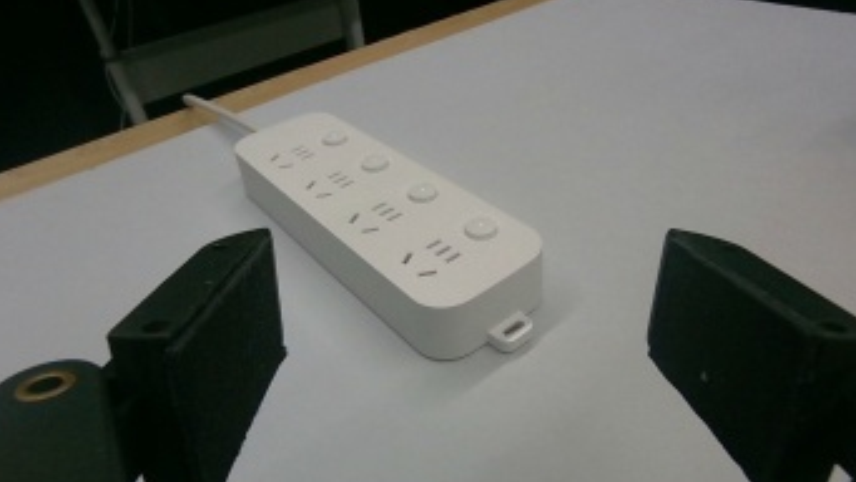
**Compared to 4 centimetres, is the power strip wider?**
Yep.

